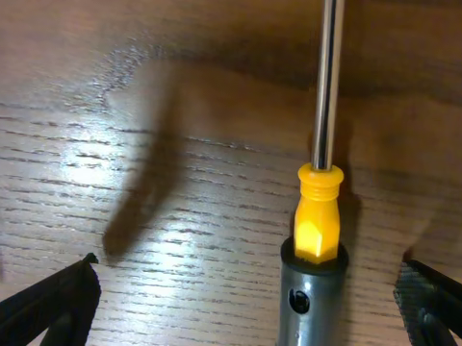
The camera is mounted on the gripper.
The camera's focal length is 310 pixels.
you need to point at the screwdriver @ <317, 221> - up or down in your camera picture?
up
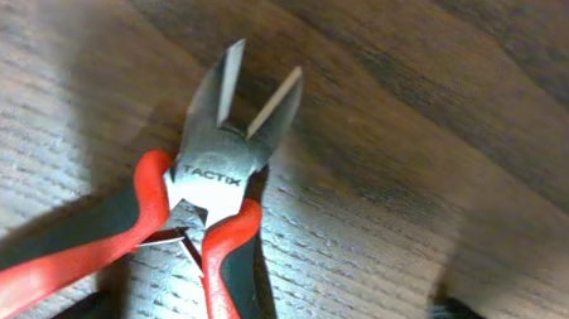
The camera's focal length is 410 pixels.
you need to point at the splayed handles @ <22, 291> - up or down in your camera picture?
up
